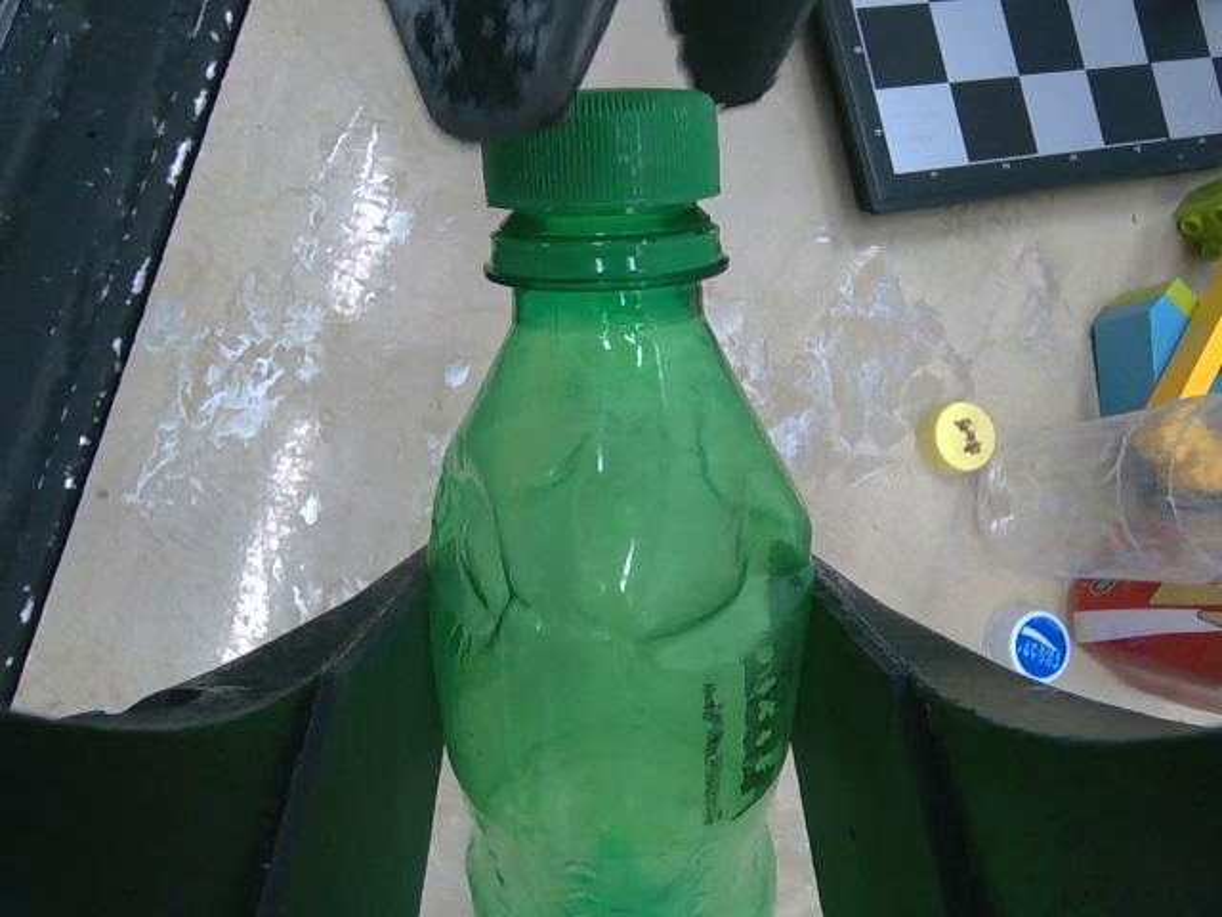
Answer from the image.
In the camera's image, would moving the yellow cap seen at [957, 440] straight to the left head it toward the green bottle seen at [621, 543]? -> yes
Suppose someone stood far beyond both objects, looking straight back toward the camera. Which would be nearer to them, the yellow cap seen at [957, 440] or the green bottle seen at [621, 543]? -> the yellow cap
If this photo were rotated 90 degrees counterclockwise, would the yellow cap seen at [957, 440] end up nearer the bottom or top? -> top
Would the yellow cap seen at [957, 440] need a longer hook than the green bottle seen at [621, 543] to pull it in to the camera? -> yes
